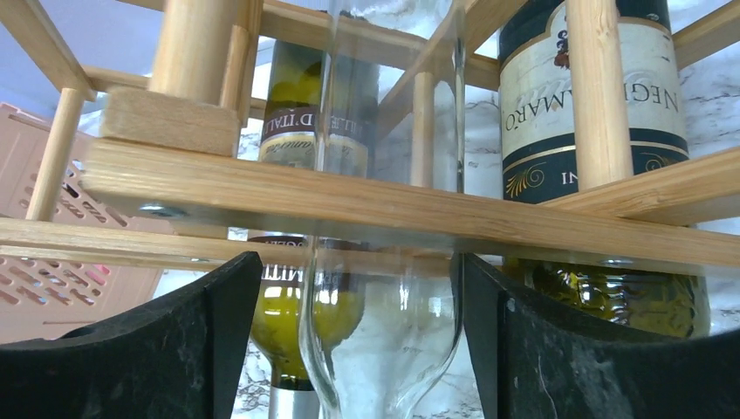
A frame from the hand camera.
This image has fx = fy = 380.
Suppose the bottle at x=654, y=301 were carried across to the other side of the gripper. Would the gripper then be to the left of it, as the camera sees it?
No

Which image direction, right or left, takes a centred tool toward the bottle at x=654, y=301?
Right

